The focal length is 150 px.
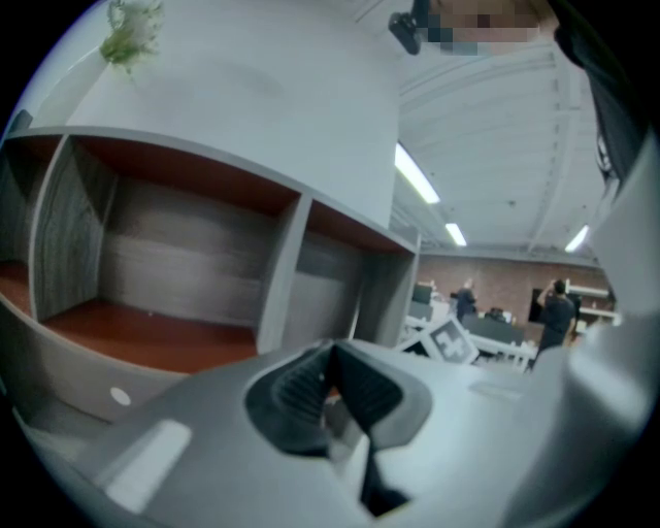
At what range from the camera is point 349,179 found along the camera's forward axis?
365 millimetres

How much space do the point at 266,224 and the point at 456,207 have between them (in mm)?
3370

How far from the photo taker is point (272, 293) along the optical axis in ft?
0.55

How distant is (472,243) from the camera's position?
3476 millimetres

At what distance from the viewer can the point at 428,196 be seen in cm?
173.4

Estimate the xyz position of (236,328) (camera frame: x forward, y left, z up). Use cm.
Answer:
(22.5, 15.8, -10.7)

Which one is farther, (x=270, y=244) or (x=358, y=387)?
(x=270, y=244)

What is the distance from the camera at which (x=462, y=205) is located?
2.22m

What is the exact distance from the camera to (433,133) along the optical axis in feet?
3.94

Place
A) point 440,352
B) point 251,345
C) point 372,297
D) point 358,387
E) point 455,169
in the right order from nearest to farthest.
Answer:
point 358,387, point 440,352, point 251,345, point 372,297, point 455,169

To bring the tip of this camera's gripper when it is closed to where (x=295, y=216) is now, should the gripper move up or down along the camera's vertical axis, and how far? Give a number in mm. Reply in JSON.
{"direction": "up", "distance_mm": 104}

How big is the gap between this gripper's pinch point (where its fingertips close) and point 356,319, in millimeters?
301

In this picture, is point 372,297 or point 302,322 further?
point 372,297

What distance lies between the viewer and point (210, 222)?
20.7 cm

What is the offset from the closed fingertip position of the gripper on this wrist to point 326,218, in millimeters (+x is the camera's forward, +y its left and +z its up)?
(105, 15, 119)

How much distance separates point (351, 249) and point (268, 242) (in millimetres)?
192

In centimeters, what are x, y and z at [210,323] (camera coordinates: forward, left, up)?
(20.9, 19.8, -9.7)

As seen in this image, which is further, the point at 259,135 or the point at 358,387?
the point at 259,135

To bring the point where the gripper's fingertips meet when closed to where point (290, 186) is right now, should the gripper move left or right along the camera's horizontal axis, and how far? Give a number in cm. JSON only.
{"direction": "left", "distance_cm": 5.0}

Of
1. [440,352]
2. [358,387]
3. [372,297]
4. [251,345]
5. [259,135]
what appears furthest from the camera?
[372,297]

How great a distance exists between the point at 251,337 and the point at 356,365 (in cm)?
19.9

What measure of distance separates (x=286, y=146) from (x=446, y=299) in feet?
8.14

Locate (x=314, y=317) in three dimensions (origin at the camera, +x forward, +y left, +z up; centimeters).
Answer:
(33.4, 3.8, -11.8)

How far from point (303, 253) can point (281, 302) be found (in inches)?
6.43

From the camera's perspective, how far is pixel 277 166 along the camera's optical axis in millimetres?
265

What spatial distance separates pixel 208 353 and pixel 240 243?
16.9cm

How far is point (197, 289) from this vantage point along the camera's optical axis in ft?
0.66
